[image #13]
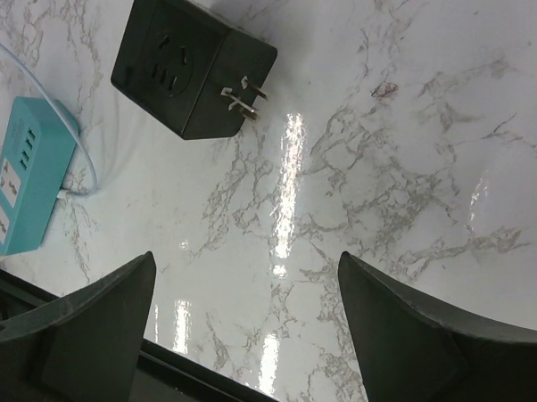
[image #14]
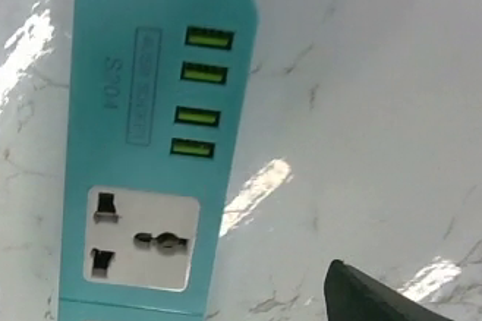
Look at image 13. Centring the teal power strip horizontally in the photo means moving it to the right.
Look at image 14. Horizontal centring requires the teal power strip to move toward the right.
